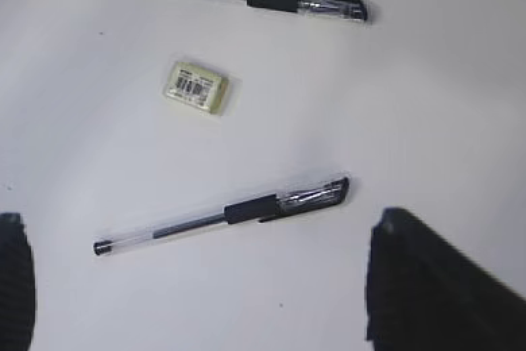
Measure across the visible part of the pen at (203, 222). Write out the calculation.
Physical size ≈ 15.0 cm
Endpoints: (93, 248), (347, 190)
Size in pixels = √((347 - 93)² + (248 - 190)²) = 261 px
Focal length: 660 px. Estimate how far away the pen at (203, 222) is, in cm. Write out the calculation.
Depth = focal length · physical size / size in pixels = 660 · 15.0 / 261 = 37.9 cm
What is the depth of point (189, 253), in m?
0.369
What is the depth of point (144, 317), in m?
0.372
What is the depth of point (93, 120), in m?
0.410
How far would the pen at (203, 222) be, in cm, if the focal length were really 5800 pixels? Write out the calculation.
Depth = focal length · physical size / size in pixels = 5800 · 15.0 / 261 = 333.3 cm
